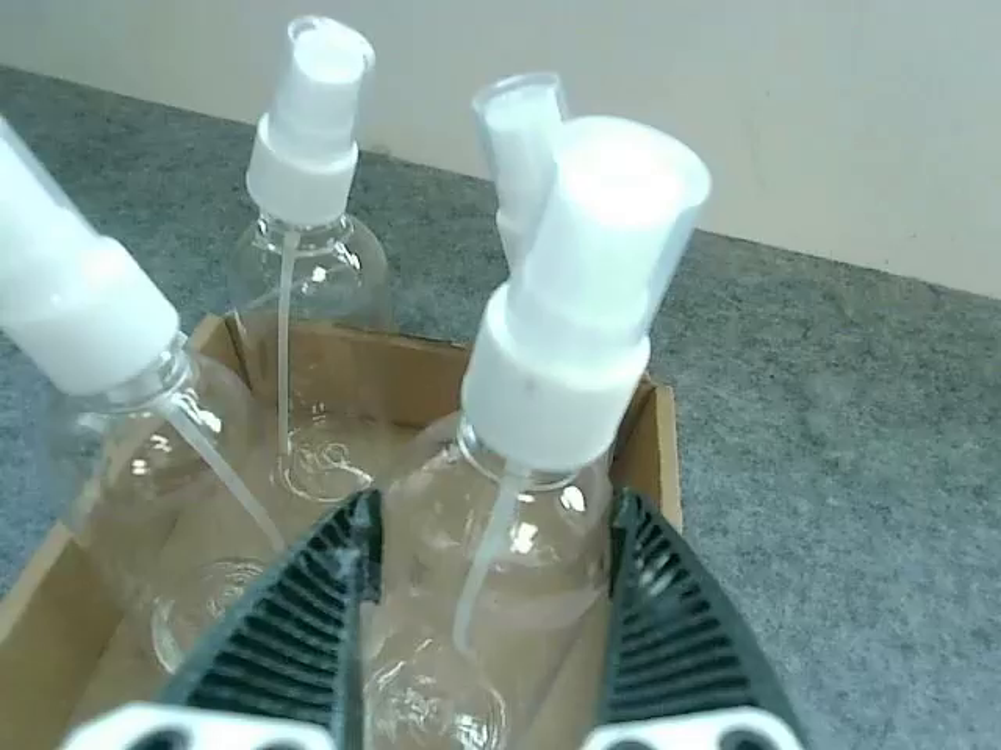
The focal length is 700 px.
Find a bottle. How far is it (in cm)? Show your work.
Position in the image: (310, 264)
Edge pixels: (233, 265), (383, 254)
Apparent size = √((383 - 233)² + (265 - 254)²) = 150 px
True size ≈ 3.8 cm
Depth = focal length × true size / apparent size = 700 × 3.8 / 150 = 17.7 cm
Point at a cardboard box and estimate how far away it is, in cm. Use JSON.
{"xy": [74, 660], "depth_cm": 17.4}
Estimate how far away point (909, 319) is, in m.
0.337
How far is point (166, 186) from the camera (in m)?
0.350
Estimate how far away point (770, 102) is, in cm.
32.6
